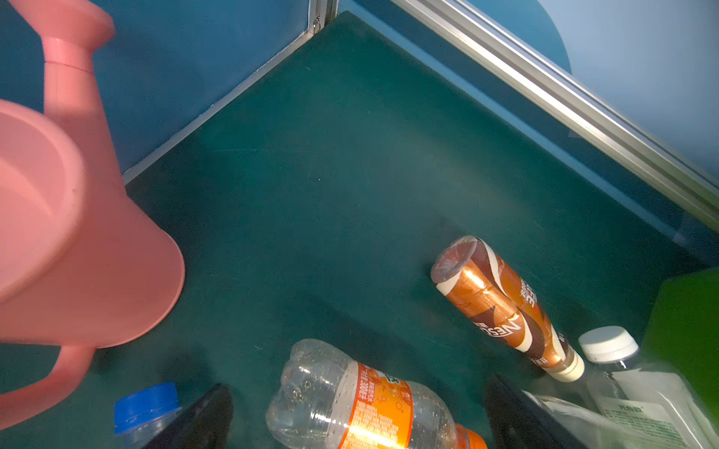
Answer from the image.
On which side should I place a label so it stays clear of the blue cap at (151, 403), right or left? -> right
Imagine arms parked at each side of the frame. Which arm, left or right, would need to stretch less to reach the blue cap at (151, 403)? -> left
